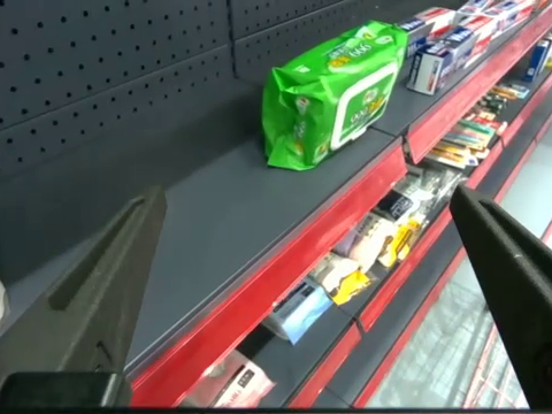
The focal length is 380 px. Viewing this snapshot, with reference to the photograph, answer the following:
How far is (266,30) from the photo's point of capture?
659mm

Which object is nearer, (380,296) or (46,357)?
(46,357)

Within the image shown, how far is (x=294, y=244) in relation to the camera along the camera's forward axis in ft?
1.143

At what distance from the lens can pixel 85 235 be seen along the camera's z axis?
0.358 metres

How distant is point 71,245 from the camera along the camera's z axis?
34.8 centimetres

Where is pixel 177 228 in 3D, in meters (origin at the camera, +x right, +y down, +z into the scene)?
(-0.092, 0.020, 0.358)

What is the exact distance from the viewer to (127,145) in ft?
1.560

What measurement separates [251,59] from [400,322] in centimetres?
89.5

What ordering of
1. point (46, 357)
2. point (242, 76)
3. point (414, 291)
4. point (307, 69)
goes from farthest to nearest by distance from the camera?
point (414, 291) → point (242, 76) → point (307, 69) → point (46, 357)

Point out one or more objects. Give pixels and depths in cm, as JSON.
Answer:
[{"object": "green pack", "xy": [335, 92], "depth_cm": 36.6}]

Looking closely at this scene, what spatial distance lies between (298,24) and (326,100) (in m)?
0.425

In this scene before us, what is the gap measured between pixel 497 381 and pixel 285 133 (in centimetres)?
121.0

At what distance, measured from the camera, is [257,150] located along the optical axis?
0.455 m

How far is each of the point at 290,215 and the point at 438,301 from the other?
117.9 centimetres

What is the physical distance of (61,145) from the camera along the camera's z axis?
0.477 m

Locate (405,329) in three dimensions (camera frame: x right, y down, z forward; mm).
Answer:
(394, 373, 1141)

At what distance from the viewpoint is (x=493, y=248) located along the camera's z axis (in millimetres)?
110

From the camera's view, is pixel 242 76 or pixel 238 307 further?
pixel 242 76
